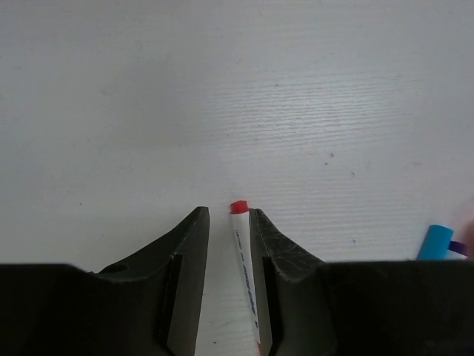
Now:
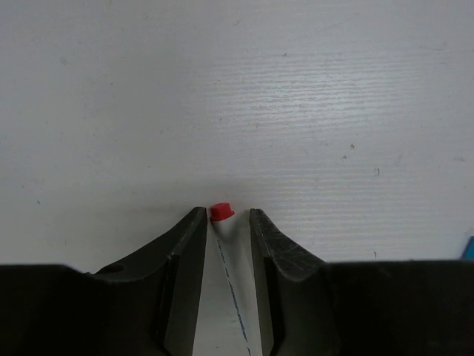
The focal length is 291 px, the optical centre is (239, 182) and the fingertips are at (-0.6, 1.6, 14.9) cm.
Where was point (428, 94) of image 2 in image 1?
[388, 113]
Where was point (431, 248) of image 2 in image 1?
[399, 236]
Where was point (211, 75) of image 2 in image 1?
[219, 101]
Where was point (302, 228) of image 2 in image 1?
[294, 221]
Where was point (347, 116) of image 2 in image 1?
[327, 132]
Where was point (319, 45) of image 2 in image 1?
[303, 77]
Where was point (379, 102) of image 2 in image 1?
[351, 120]
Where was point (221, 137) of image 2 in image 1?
[228, 149]
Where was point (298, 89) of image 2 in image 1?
[287, 111]
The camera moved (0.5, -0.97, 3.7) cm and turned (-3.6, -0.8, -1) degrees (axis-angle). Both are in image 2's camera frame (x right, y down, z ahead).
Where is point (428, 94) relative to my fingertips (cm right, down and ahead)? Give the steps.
Match in image 1: (388, 113)
Lens distortion: small
With the camera's turn undone = (388, 113) rotated by (3.6, 0.8, 1) degrees = (397, 96)
Parallax in x = 397 − 428 = -31 px
Pixels from centre = 397 − 239 = 158 px
Depth = (focal length × move right − pixels from centre × move ahead) ÷ parallax = (291 × 0.5 − 158 × 3.7) ÷ (-31) = (145.5 − 584.6) ÷ (-31) = -439.1 ÷ (-31) = 14.2 cm
Right of the camera ≈ 9.4 cm
Down from the camera ≈ -4.3 cm
Offset = (right, down, depth) − fingertips = (9.4, -4.3, 14.2) − (-0.6, 1.6, 14.9) = (10.0, -5.9, -0.7) cm
If I closed now, would that point be between the fingertips? no
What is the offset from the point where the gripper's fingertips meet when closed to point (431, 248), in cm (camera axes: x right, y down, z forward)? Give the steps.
Match in image 1: (399, 236)
Lens distortion: small
With the camera's turn undone = (399, 236) rotated by (3.6, 0.8, 1) degrees = (402, 220)
Parallax in x = 402 − 431 = -29 px
Pixels from centre = 402 − 239 = 163 px
Depth = (focal length × move right − pixels from centre × move ahead) ÷ parallax = (291 × 0.5 − 163 × 3.7) ÷ (-29) = (145.5 − 603.1) ÷ (-29) = -457.6 ÷ (-29) = 15.8 cm
Right of the camera ≈ 10.6 cm
Down from the camera ≈ 3.7 cm
Offset = (right, down, depth) − fingertips = (10.6, 3.7, 15.8) − (-0.6, 1.6, 14.9) = (11.2, 2.1, 0.9) cm
If I closed now, would that point be between the fingertips? no
